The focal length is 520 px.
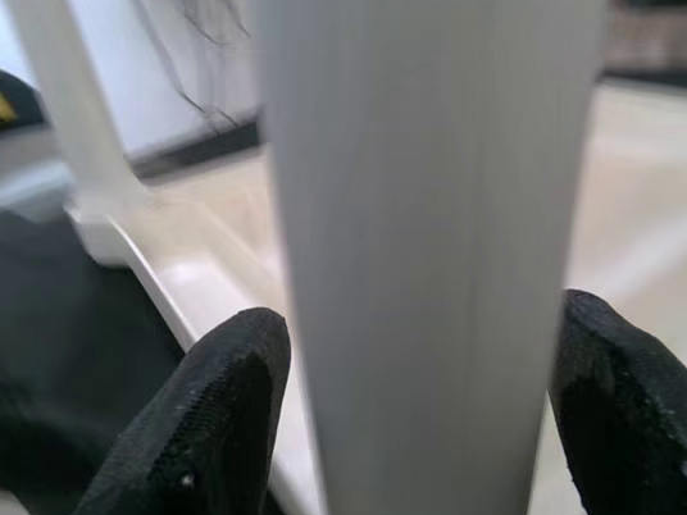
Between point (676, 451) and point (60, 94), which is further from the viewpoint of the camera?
point (60, 94)

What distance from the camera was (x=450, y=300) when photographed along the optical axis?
5.9cm

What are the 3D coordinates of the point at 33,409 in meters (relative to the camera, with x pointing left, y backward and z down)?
(0.148, -0.255, 0.073)

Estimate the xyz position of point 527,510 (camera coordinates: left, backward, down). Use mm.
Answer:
(-30, -82, 41)

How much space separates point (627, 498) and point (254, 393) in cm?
5.2

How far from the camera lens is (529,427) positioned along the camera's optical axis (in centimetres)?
7.2

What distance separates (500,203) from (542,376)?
0.096ft

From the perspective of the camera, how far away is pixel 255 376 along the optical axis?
0.08m

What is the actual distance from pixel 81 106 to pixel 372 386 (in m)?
0.34

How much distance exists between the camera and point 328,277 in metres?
0.06

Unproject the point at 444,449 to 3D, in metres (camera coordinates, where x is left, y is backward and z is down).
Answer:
(-0.013, -0.068, 0.025)

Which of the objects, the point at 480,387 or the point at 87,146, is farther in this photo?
the point at 87,146

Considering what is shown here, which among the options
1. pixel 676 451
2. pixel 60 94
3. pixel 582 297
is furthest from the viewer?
pixel 60 94

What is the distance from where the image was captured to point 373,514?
0.07 metres

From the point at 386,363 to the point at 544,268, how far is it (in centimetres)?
2.2

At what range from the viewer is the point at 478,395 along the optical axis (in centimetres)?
6.5

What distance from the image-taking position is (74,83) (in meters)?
0.33

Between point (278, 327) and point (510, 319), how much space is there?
44 millimetres

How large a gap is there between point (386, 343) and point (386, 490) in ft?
0.08

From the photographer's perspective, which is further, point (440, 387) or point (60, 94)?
point (60, 94)

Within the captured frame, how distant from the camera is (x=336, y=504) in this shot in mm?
81

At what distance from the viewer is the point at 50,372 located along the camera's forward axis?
0.27 meters

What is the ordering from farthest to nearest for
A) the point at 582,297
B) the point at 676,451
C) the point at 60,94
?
1. the point at 60,94
2. the point at 582,297
3. the point at 676,451
